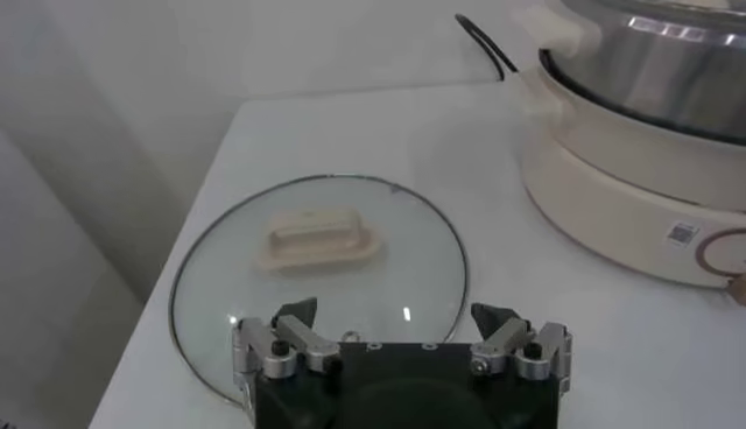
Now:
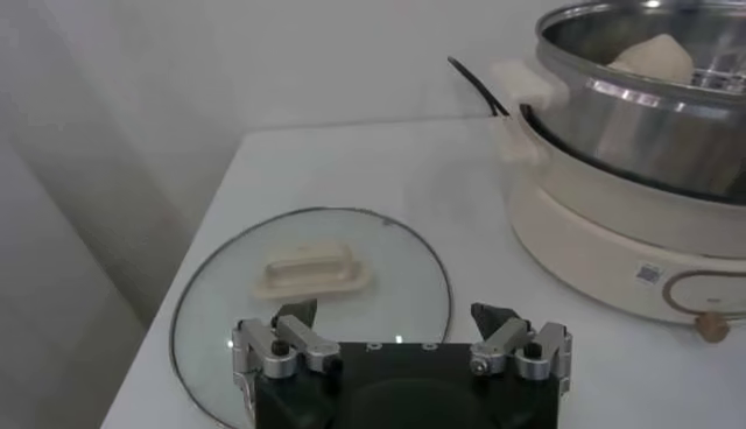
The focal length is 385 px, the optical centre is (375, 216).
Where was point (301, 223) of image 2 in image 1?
[304, 191]
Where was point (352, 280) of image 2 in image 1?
[362, 248]
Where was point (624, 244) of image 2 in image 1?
[655, 202]
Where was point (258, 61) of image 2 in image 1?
[252, 22]
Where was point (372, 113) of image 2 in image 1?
[374, 78]
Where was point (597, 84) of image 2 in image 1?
[634, 21]
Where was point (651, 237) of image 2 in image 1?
[686, 193]
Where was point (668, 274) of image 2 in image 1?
[703, 234]
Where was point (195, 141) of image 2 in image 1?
[188, 112]
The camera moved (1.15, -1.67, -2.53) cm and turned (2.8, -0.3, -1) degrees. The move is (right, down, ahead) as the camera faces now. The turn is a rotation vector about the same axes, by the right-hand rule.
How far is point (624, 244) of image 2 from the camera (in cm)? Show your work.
Same point in image 1: (655, 202)
Lens distortion: small
Corrected for the turn = (655, 202) rotated by (-2.8, 0.3, 1) degrees = (658, 226)
Disparity in x = 658 − 624 = 34 px
Pixels from centre = 658 − 375 = 283 px
Depth = (focal length × move right − pixels from centre × move ahead) ÷ disparity = (385 × 1.15 − 283 × (-2.53)) ÷ 34 = (442.75 − (-715.99)) ÷ 34 = 1158.74 ÷ 34 = 34.1 cm
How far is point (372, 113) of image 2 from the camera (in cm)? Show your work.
Same point in image 1: (374, 78)
Lens distortion: small
Corrected for the turn = (374, 78) rotated by (-2.8, 0.3, 1) degrees = (378, 99)
Disparity in y = 99 − 113 = -14 px
Pixels from centre = 99 − 216 = -117 px
Depth = (focal length × move down − pixels from centre × move ahead) ÷ disparity = (385 × (-1.67) − (-117) × (-2.53)) ÷ (-14) = (-642.95 − 296.01) ÷ (-14) = -938.96 ÷ (-14) = 67.1 cm
